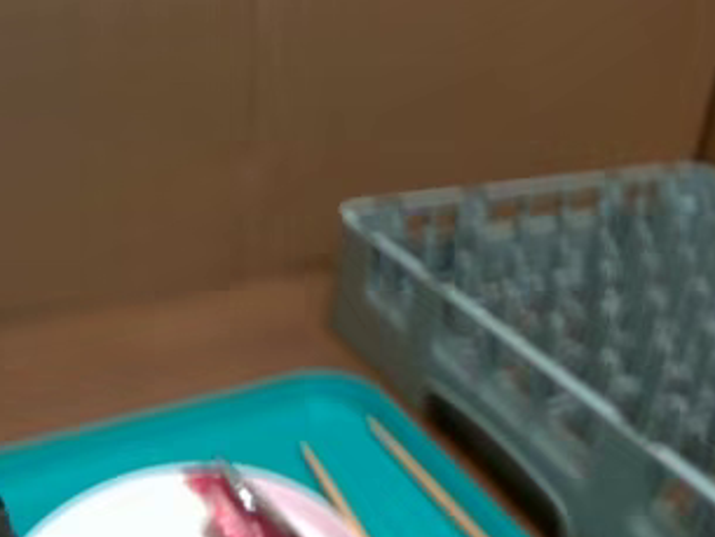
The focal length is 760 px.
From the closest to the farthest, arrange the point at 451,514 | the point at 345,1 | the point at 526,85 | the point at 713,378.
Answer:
the point at 451,514 → the point at 713,378 → the point at 345,1 → the point at 526,85

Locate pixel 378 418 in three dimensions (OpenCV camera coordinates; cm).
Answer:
(1.6, 10.7, 54.6)

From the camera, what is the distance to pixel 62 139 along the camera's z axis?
598mm

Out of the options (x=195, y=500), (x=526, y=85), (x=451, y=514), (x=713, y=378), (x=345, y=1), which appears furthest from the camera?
(x=526, y=85)

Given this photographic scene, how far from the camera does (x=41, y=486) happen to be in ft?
1.52

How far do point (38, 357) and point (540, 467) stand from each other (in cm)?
38.2

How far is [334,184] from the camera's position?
2.427 feet

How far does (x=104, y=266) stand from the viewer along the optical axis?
0.66 metres

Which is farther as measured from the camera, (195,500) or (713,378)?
(713,378)

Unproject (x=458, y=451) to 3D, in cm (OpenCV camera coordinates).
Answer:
(7.1, 12.7, 53.0)

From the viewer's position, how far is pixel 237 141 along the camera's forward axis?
26.46 inches

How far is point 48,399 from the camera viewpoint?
0.55 metres

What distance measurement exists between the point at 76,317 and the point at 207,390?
15.5cm

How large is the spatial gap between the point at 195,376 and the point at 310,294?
6.66 inches

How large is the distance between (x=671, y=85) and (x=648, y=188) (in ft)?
0.55

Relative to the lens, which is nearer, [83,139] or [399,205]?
[83,139]

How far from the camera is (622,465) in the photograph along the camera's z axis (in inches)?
16.00

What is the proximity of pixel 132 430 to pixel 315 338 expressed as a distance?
0.625 ft

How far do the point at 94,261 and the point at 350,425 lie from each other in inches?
10.70

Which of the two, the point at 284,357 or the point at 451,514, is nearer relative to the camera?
the point at 451,514

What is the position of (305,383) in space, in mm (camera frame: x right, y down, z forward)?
(-37, 85, 565)

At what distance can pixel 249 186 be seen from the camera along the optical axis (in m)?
0.70

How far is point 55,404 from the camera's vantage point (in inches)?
21.34
